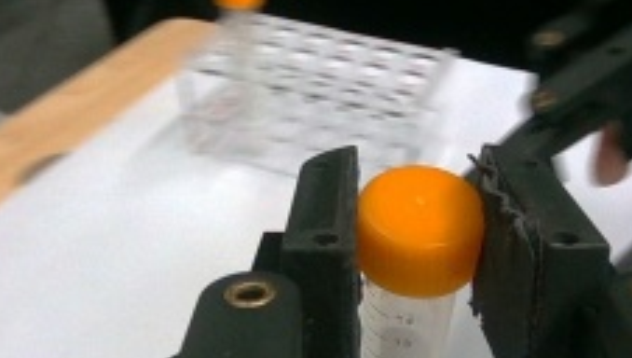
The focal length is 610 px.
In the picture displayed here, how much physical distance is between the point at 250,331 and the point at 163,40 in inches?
22.31

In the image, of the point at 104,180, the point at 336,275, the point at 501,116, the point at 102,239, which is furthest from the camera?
the point at 501,116

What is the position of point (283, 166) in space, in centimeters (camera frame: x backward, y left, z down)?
(-39.6, 2.0, -0.8)

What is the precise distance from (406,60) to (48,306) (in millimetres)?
243

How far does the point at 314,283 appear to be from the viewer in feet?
0.244

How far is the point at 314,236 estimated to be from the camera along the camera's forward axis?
0.076 metres

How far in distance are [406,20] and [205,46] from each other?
0.813 m

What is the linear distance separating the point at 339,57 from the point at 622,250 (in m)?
0.203

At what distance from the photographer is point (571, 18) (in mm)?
177

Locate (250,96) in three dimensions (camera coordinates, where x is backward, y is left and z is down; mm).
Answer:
(-376, 39, -50)

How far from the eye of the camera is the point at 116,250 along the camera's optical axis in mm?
352

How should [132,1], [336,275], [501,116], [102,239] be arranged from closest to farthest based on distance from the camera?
[336,275] < [102,239] < [501,116] < [132,1]

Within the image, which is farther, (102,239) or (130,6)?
(130,6)

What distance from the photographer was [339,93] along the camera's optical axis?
0.352 m

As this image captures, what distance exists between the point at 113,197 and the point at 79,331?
10.2 centimetres

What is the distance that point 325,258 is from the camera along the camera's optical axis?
7.3cm

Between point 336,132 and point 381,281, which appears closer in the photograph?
point 381,281

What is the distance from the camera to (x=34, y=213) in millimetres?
378

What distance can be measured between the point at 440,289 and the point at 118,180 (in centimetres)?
34.1

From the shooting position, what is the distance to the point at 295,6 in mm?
1312

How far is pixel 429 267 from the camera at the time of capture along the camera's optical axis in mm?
88

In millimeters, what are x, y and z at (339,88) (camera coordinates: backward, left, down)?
(-356, -15, -53)

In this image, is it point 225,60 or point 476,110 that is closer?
point 225,60
